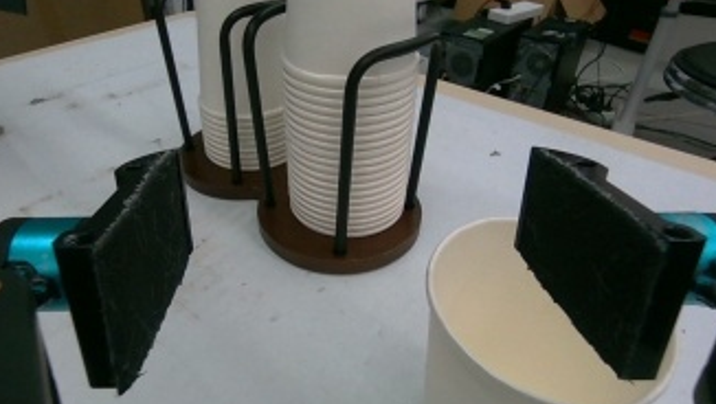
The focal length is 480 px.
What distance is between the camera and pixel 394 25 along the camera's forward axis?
0.23 m

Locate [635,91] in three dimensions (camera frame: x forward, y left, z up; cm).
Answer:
(165.7, -91.3, 36.7)

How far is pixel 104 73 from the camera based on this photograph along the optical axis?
0.52m

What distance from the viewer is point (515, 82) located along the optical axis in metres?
1.78

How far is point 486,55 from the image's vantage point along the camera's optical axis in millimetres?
1631

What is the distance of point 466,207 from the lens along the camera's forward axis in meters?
0.34

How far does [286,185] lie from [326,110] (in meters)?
0.10

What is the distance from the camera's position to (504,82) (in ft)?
5.83

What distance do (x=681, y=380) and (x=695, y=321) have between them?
0.04 meters

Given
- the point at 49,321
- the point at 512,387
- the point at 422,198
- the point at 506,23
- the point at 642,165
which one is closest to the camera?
the point at 512,387

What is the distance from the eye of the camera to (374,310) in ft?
0.85

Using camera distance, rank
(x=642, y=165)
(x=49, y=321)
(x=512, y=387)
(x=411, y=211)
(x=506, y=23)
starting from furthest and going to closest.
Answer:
(x=506, y=23)
(x=642, y=165)
(x=411, y=211)
(x=49, y=321)
(x=512, y=387)

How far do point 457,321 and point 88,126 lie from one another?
380 millimetres

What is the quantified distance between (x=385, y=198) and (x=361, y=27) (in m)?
0.10

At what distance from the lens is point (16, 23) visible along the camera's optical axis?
1.62m

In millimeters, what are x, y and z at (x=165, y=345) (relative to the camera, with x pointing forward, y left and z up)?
(232, 97, -73)

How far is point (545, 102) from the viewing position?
175.4 centimetres

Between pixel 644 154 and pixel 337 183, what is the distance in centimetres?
31.1

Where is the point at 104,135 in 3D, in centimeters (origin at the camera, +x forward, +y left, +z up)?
(40.4, 22.5, 6.0)

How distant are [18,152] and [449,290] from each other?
0.38m

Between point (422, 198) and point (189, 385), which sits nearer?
point (189, 385)

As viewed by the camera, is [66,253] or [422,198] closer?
[66,253]

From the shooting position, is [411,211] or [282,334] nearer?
[282,334]
